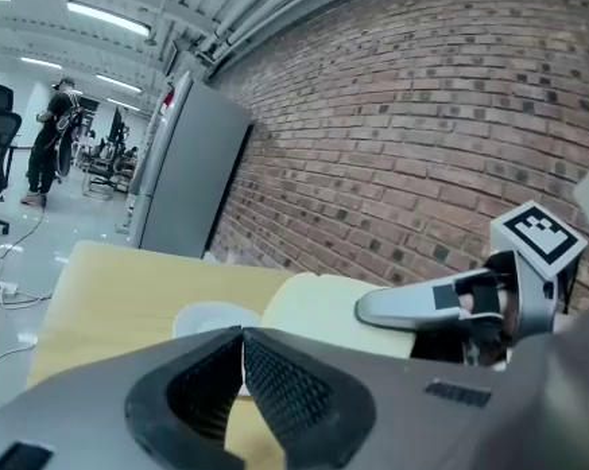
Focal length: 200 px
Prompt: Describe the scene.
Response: A gripper with dark, ridged fingers is held over a light yellow tabletop with a white round item on it, and a second gripper-like device is at the right. Behind the table are a brick wall and a tall grey cabinet or fridge. In the background at the left, a person in dark clothes stands in a bright room with office chairs.

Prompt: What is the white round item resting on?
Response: The white round item is on the light yellow tabletop.

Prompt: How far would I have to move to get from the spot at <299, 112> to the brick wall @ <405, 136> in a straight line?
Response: 0.660 m

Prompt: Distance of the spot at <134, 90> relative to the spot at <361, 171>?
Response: 5.039 m

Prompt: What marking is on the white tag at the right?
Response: A black and white square code

